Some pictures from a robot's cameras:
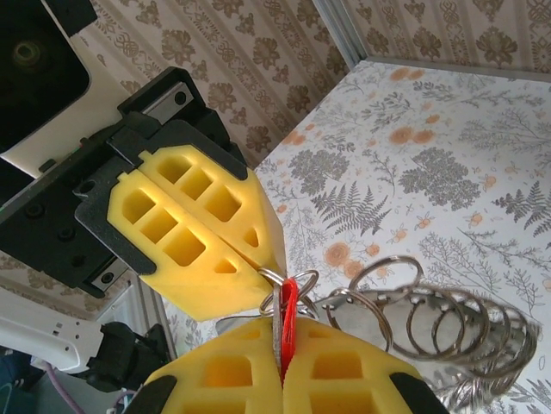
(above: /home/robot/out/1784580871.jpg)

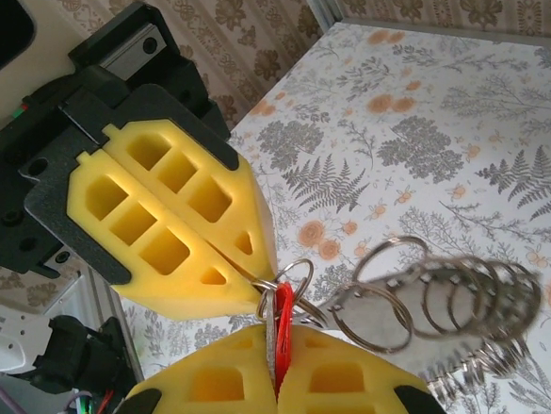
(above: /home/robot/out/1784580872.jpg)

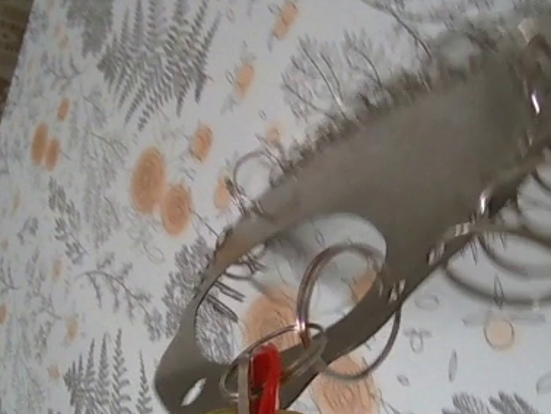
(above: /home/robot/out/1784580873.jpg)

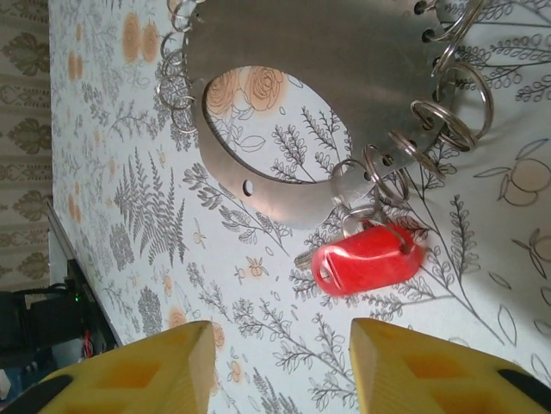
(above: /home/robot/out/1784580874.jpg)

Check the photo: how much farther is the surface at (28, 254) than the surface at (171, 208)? That's about 44 cm.
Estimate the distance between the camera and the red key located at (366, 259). That's 12 cm.
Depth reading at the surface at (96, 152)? I'd estimate 39 cm.
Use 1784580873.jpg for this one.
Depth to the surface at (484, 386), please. Depth: 17 cm.
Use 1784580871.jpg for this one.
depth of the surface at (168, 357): Close to 60 cm.
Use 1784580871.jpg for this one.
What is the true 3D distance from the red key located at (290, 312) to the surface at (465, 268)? Roughly 39 cm in a straight line.
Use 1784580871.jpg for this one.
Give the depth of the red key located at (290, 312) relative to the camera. The camera is 8 cm from the red key located at (290, 312).
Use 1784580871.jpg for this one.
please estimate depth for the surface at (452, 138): 51 cm, roughly.
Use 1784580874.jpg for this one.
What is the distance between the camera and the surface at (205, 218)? That's 22 cm.
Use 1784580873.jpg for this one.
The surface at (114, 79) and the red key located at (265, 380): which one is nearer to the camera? The red key located at (265, 380), by the look of it.
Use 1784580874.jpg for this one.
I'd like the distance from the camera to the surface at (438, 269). Depth: 11 cm.
